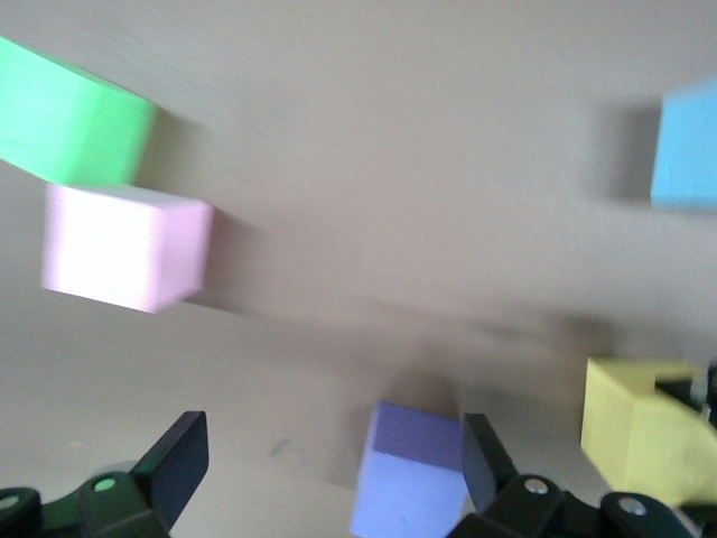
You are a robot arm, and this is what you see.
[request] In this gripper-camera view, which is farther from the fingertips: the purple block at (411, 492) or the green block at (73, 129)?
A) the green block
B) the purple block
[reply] A
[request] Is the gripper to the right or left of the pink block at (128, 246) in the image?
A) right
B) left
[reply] A
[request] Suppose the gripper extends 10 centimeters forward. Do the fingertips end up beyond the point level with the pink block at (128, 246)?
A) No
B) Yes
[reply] B
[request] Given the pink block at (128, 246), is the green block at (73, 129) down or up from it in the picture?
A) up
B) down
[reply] A
